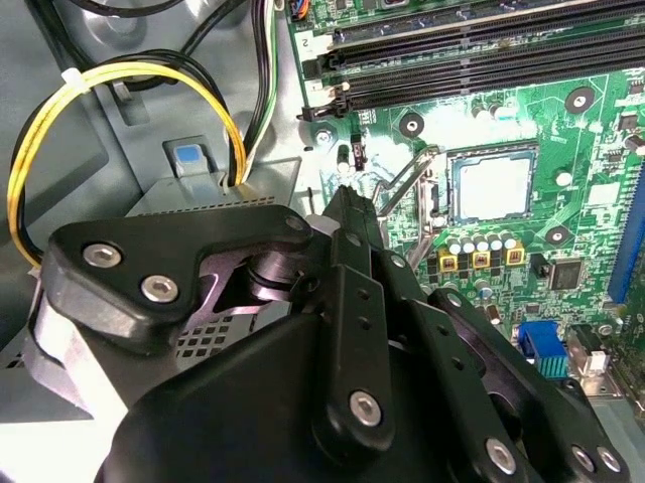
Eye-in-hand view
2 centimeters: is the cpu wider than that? Yes.
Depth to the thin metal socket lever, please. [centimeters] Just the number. 21
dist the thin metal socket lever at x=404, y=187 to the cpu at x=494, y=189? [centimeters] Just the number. 4
